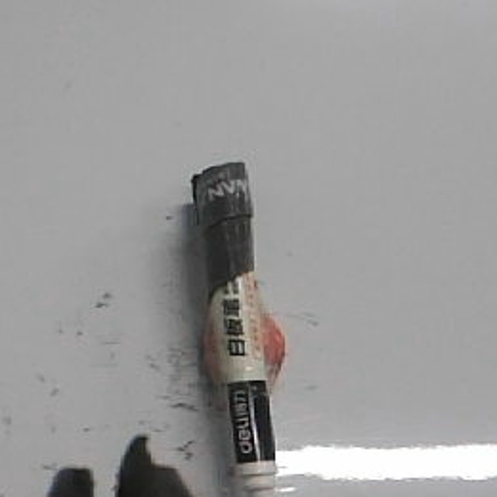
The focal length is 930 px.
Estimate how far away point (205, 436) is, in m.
0.347
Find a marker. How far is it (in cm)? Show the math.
Location: (241, 335)
Endpoints: (207, 363), (279, 354)
Size in pixels = √((279 - 207)² + (363 - 354)²) = 73 px
Physical size ≈ 2.6 cm
Distance from the camera = focal length × physical size / size in pixels = 930 × 2.6 / 73 = 33.1 cm
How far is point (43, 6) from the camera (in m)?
0.380
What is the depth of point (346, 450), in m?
0.343
